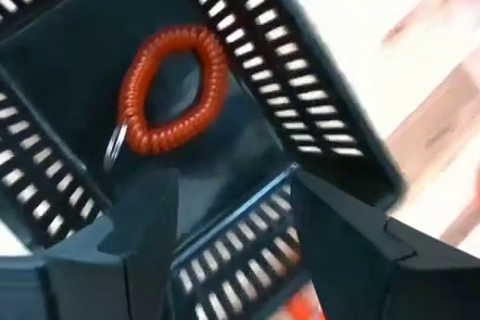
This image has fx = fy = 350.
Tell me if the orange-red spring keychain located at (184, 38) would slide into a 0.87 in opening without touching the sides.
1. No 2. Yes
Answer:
1
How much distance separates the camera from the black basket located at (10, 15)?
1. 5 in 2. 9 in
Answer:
1
